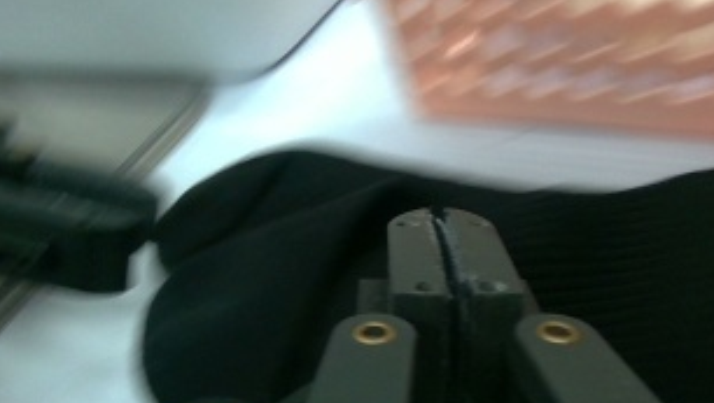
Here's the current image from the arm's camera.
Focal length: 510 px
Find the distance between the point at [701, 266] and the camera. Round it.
Roughly 4 inches.

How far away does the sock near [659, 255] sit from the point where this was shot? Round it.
Roughly 4 inches.

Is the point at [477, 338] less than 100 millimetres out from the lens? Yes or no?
Yes.

